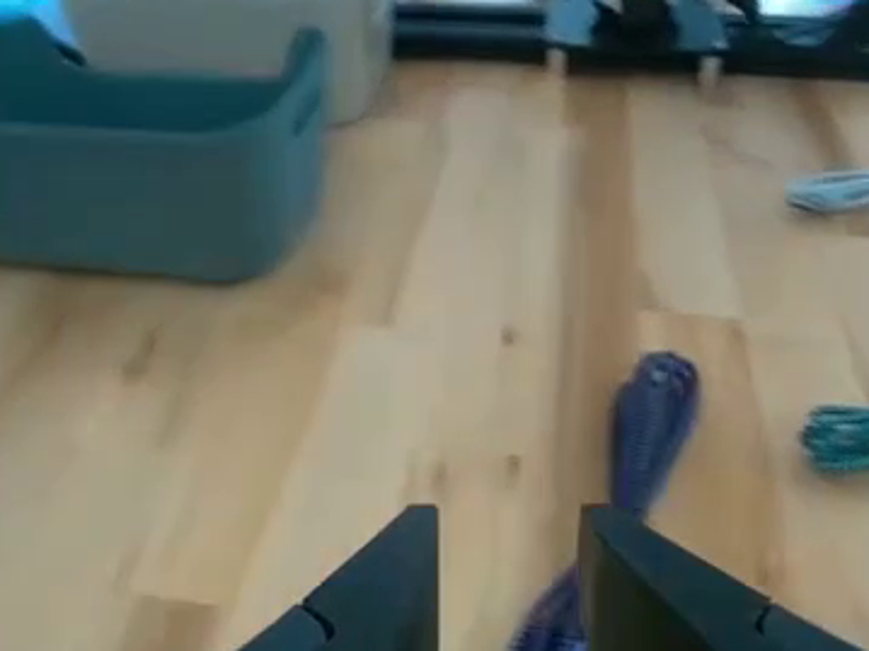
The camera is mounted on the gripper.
Calculate the tool-frame translation, excluding approach, that aligns the gripper with the teal bin near 73,168. Reply in plain English.
165 millimetres left and 39 millimetres up to line up with the teal bin near 73,168.
fingertips to the white bin near 190,18, full move in tool frame pls
Reply in plain English.
The white bin near 190,18 is 150 millimetres left, 112 millimetres up and 381 millimetres forward.
Advance the TCP 600 millimetres along its approach direction: would it remain short of the teal bin near 73,168?
No
